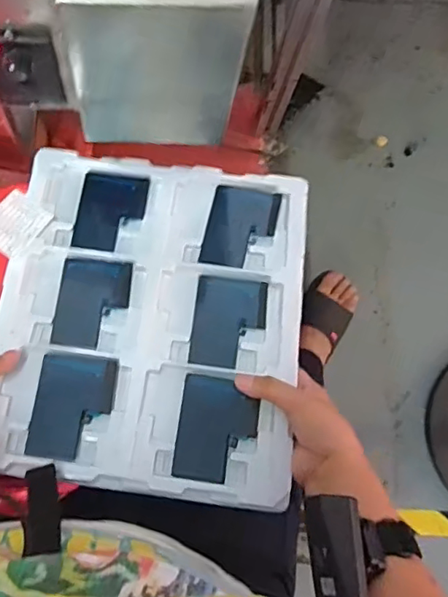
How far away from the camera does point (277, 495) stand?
469 millimetres

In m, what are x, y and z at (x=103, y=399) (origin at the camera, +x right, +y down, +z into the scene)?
(-0.108, 0.091, 0.492)

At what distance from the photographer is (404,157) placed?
4.078ft

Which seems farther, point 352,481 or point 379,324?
point 379,324

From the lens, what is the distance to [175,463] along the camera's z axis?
0.477 m

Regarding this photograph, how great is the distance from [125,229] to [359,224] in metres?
0.725

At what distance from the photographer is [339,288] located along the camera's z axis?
3.553 feet

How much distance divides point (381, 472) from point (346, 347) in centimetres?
23.8

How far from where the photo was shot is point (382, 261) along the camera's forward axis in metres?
1.134

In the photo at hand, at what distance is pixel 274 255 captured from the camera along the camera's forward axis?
1.846 ft

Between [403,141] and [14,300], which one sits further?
[403,141]

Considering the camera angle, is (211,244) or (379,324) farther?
(379,324)

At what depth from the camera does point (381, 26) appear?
131.3 cm

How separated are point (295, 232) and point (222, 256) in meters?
0.078

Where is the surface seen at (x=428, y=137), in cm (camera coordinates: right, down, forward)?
(43.1, -34.4, 127.1)

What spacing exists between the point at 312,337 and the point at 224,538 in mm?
498

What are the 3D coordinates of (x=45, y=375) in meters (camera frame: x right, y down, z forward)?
(-0.162, 0.070, 0.491)

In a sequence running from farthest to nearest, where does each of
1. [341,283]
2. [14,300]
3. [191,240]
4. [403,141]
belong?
[403,141], [341,283], [191,240], [14,300]

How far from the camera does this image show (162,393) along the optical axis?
501 millimetres

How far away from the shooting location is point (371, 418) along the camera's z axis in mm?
1088

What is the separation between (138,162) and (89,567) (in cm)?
40.4

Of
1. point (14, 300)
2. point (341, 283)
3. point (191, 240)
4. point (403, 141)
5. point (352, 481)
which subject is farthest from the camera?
point (403, 141)

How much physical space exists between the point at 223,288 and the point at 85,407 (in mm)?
173
